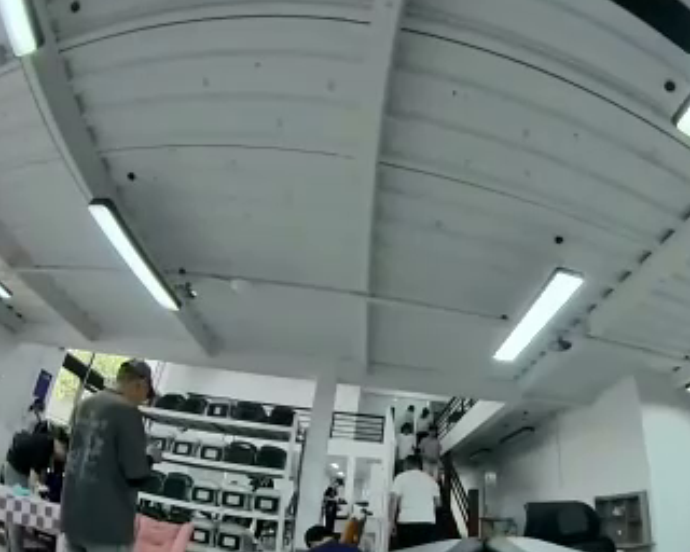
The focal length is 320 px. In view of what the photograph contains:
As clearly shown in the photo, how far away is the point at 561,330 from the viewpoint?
2566mm

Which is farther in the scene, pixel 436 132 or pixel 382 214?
pixel 382 214

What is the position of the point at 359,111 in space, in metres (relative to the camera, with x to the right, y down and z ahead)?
(0.029, -0.827, 1.710)

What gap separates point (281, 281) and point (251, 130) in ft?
4.183

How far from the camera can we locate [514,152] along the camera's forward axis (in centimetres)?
160.5

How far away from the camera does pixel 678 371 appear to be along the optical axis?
2.496 m

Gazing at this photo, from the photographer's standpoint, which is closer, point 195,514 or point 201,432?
point 195,514

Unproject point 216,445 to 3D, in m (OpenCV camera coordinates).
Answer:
(-1.311, 1.478, 2.953)

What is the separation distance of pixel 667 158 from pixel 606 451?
344.7 cm

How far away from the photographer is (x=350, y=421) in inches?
206.17

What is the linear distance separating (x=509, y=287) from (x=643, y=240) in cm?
105.6

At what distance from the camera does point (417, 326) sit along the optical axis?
3.060 m

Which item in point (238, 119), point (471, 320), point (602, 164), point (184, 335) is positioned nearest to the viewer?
point (602, 164)

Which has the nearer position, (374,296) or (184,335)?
(374,296)

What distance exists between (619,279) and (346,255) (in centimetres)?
207.9

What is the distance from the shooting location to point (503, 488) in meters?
4.371

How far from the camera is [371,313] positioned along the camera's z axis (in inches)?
119.88

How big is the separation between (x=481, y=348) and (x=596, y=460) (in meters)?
2.229

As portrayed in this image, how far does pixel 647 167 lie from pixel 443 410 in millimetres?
4540

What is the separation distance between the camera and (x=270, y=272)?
2.845 m

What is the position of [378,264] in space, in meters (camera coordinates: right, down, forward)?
(0.242, -0.091, 2.527)

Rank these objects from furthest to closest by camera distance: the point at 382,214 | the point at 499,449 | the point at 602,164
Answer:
the point at 499,449
the point at 382,214
the point at 602,164

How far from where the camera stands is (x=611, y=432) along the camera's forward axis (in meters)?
2.661
